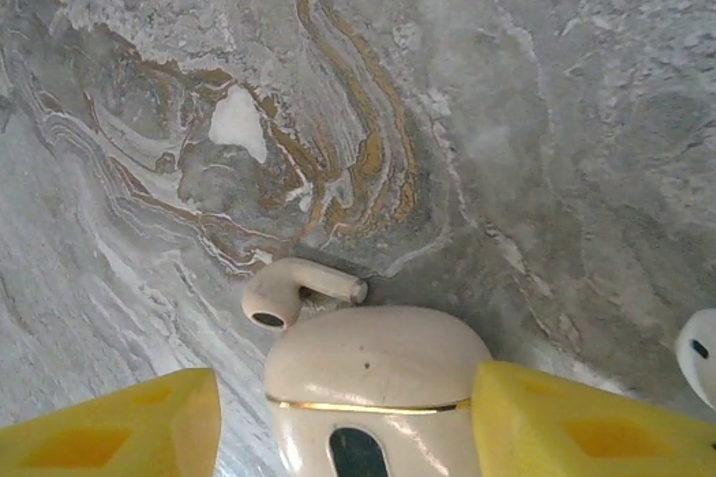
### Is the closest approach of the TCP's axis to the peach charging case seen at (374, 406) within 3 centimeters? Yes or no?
Yes.

